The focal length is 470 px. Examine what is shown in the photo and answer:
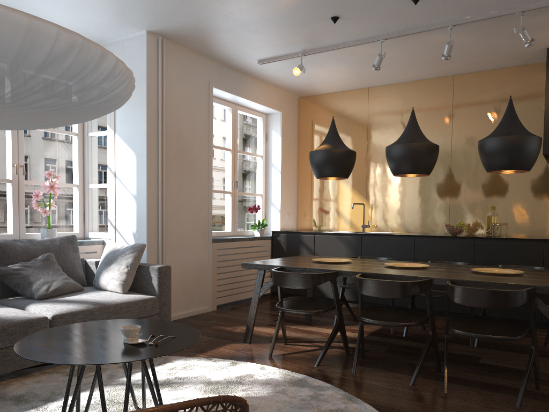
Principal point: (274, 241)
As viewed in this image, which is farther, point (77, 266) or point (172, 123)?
point (172, 123)

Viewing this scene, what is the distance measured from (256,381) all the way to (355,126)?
4.29 metres

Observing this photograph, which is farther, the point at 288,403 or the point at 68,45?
the point at 288,403

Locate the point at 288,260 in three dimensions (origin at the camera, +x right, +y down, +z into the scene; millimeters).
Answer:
(127, 172, 4233)

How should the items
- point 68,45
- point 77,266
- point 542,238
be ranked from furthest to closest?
point 542,238, point 77,266, point 68,45

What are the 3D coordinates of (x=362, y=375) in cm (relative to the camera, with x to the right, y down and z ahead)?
(60, 91, 323)

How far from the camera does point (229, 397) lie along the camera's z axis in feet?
3.17

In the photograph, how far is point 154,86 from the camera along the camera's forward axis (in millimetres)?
4524

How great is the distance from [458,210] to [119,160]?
12.8 feet

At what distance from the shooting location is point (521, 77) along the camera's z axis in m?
5.27

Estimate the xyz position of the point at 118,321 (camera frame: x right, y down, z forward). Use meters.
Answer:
(-0.87, 0.45, 2.65)

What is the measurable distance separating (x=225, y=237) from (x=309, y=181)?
5.43 ft

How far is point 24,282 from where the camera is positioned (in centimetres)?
356

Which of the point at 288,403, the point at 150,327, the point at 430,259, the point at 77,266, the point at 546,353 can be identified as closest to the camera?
the point at 150,327

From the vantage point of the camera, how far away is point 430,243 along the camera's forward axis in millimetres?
5186

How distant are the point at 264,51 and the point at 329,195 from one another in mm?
2299

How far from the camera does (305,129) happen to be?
6768mm

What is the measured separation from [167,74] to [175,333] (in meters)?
3.15

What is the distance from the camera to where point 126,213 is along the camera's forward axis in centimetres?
467

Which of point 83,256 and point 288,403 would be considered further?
point 83,256

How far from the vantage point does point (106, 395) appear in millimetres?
2788

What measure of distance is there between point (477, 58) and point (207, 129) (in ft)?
9.85

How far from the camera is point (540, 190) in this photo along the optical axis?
521 cm
